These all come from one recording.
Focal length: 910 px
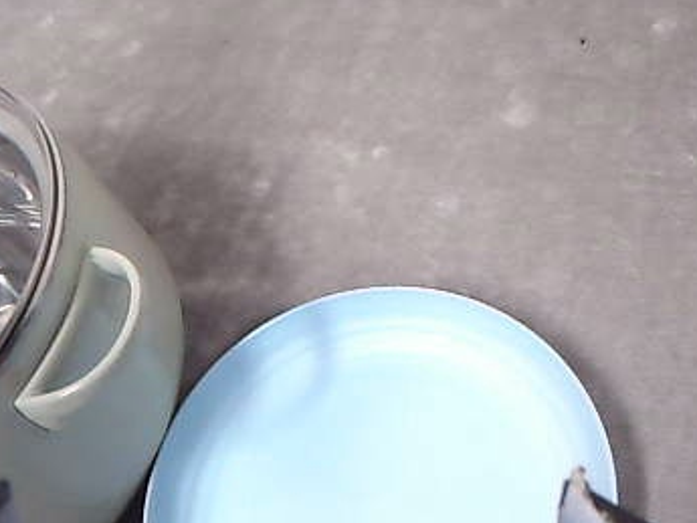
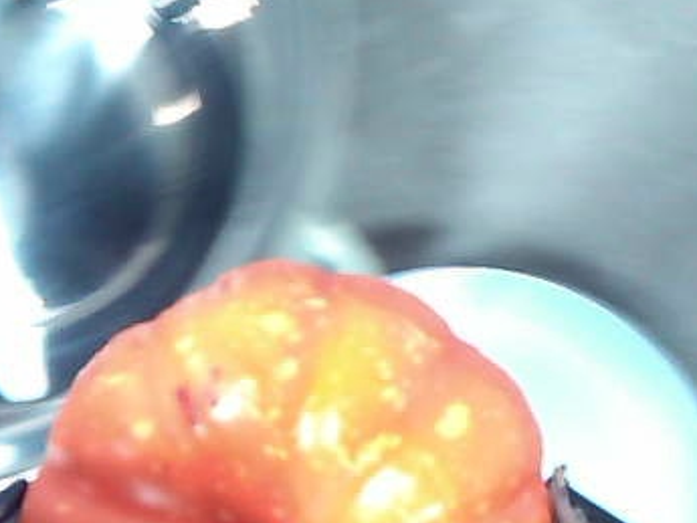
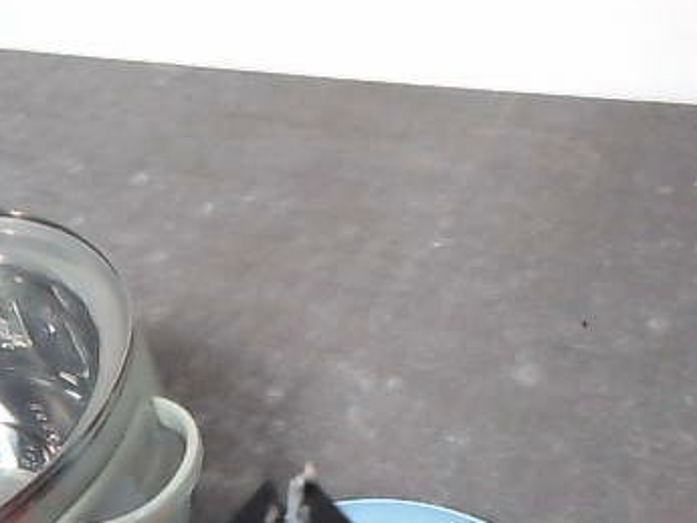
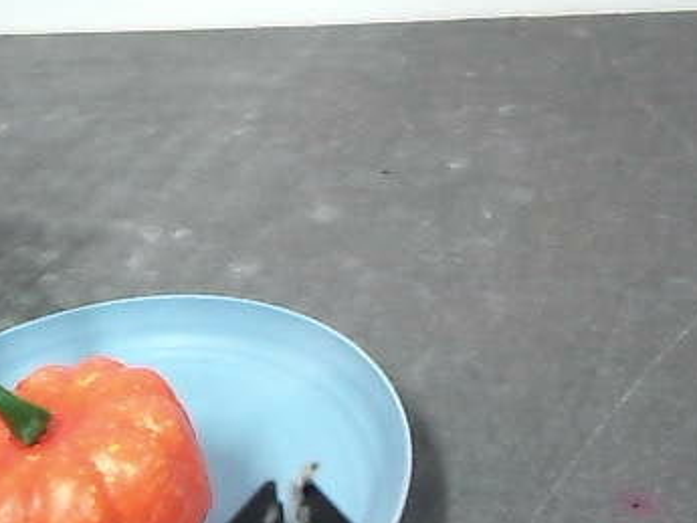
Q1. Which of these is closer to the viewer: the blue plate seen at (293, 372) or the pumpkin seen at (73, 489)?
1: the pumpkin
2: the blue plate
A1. 1: the pumpkin

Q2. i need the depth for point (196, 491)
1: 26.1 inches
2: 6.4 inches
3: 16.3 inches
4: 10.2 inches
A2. 4: 10.2 inches

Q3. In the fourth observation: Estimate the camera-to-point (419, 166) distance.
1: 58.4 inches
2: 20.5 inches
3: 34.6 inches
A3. 2: 20.5 inches

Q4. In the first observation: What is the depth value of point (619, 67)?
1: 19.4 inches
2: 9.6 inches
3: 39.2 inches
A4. 1: 19.4 inches

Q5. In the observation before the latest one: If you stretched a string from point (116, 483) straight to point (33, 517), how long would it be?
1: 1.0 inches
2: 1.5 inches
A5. 2: 1.5 inches

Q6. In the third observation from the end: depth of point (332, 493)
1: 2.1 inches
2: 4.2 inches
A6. 2: 4.2 inches

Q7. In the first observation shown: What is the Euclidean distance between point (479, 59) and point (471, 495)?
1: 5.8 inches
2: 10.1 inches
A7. 2: 10.1 inches

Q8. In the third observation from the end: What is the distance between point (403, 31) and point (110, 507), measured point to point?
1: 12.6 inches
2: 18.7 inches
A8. 1: 12.6 inches

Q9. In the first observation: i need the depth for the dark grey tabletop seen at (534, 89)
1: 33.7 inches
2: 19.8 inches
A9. 2: 19.8 inches

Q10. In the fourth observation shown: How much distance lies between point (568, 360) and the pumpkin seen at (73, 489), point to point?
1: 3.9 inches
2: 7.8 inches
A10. 2: 7.8 inches

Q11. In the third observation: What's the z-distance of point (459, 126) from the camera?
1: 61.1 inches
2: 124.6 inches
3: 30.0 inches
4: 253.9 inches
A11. 3: 30.0 inches

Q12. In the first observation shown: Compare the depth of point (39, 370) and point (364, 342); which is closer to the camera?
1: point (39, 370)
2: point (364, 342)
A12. 1: point (39, 370)

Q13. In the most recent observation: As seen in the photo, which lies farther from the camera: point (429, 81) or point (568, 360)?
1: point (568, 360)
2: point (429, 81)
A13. 2: point (429, 81)

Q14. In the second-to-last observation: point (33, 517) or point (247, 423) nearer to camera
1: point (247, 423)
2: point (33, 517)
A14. 2: point (33, 517)

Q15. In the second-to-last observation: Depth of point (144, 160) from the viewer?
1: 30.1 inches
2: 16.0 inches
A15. 1: 30.1 inches

